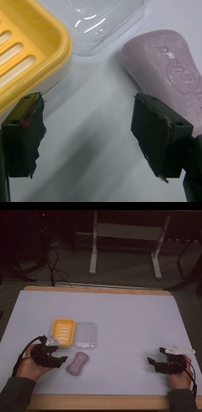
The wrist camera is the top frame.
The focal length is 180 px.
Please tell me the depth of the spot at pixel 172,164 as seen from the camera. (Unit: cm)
7.9 centimetres
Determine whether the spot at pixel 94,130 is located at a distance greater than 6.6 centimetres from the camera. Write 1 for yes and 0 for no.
1
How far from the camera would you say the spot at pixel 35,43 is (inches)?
5.8 inches
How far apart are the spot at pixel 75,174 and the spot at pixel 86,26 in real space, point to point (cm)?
13.2 centimetres
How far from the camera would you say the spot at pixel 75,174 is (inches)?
5.2 inches
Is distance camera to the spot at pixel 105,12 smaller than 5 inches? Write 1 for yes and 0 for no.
0
